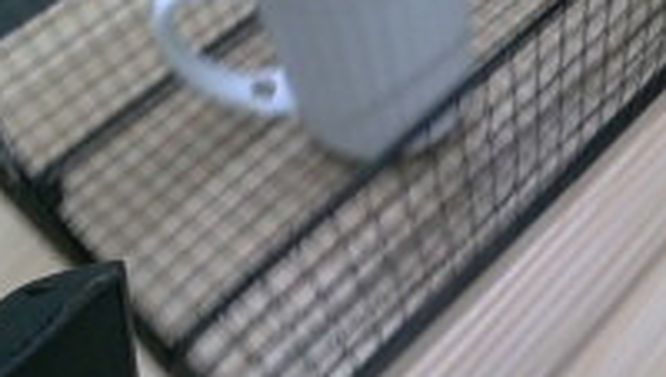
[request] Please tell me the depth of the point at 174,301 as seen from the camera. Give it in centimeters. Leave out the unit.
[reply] 31.3
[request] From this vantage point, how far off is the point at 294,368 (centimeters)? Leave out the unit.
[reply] 27.8
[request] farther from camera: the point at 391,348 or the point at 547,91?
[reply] point at 547,91
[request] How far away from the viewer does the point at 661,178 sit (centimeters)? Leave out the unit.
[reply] 29.6
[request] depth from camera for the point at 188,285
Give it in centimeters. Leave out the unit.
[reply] 31.7
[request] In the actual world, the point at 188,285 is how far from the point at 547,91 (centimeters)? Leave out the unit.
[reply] 18.7
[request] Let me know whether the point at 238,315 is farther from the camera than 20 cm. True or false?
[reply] true
